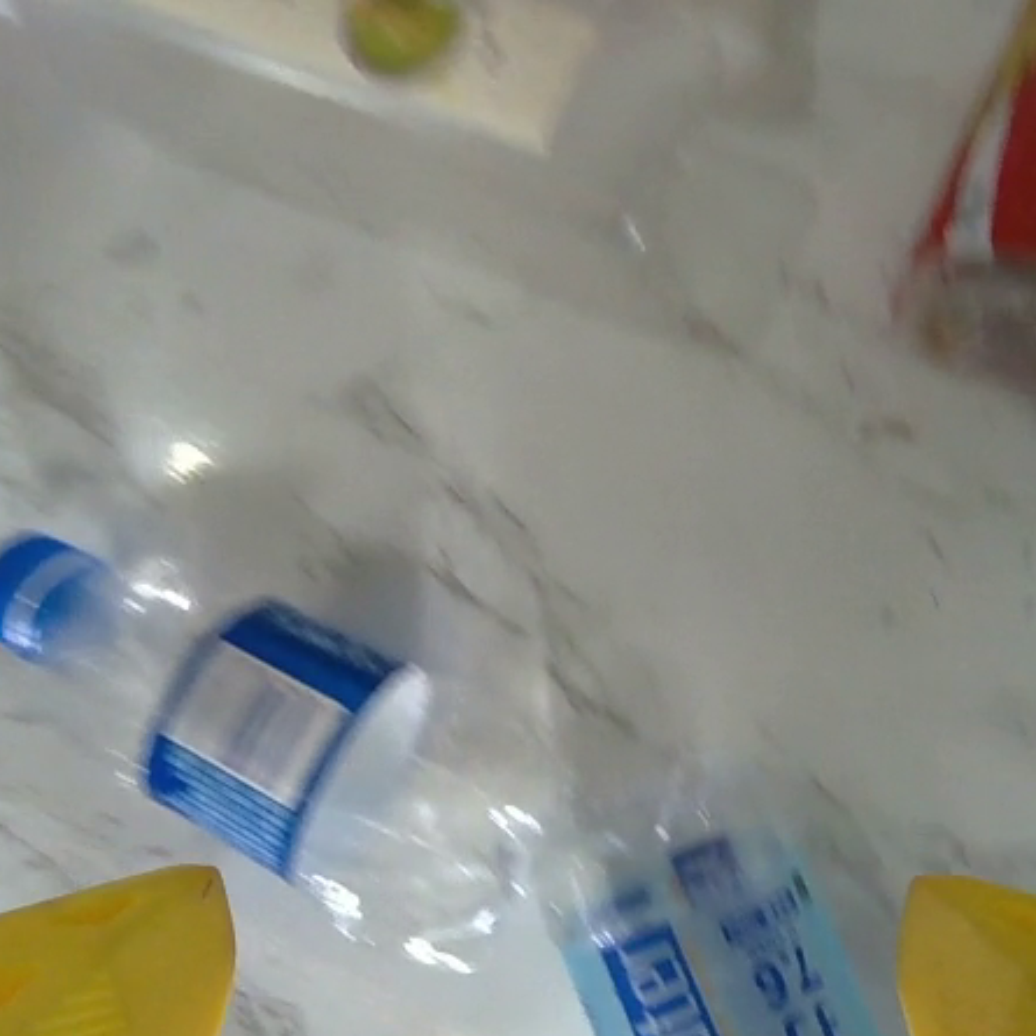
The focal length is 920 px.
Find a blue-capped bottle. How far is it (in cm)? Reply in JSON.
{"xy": [261, 725], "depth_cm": 19.6}
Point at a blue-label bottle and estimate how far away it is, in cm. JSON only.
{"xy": [748, 990], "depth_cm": 18.2}
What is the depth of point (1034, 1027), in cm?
6.8
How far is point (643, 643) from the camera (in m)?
0.25
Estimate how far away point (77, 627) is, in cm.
24.3
